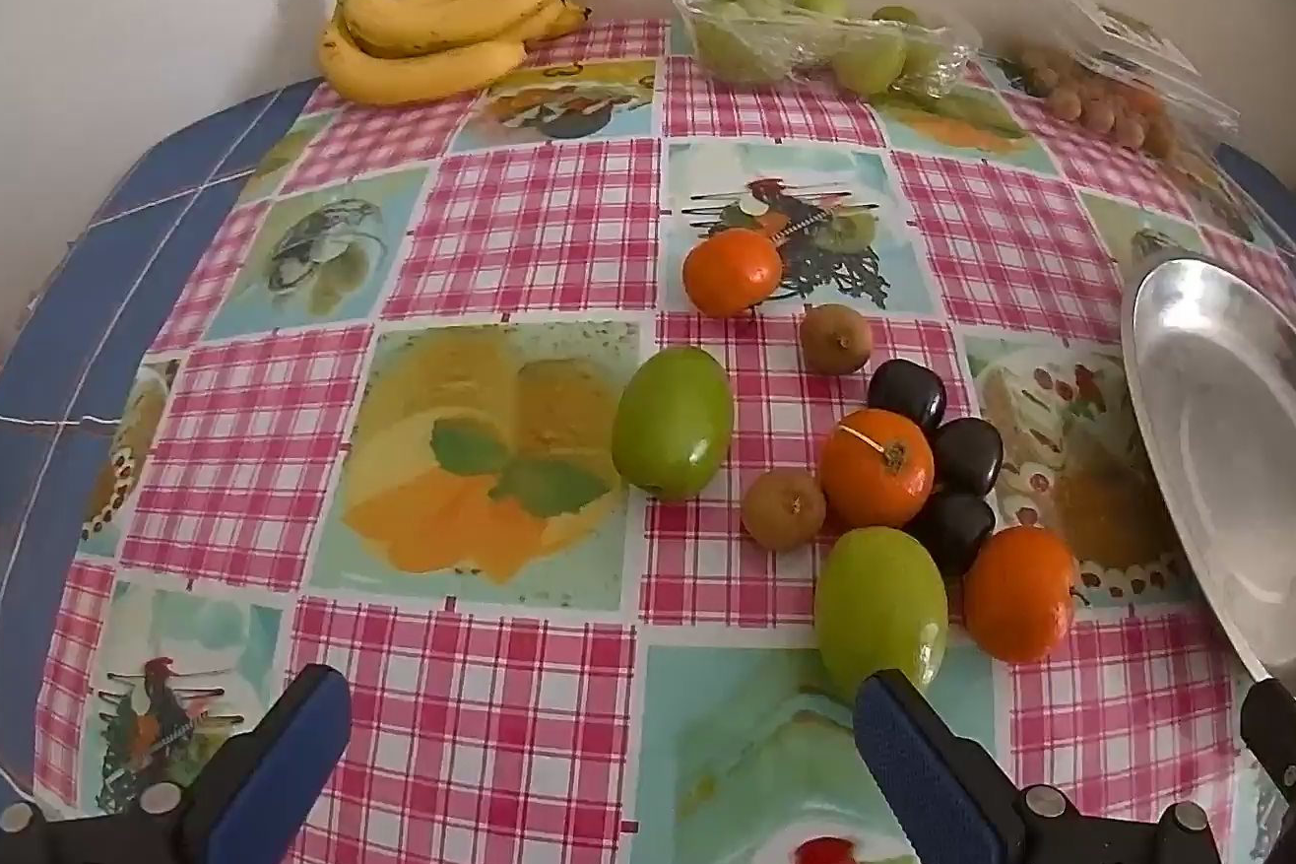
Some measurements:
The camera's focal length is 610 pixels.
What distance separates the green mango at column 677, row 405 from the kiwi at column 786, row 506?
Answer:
4.4cm
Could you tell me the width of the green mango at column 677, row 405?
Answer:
3.5cm
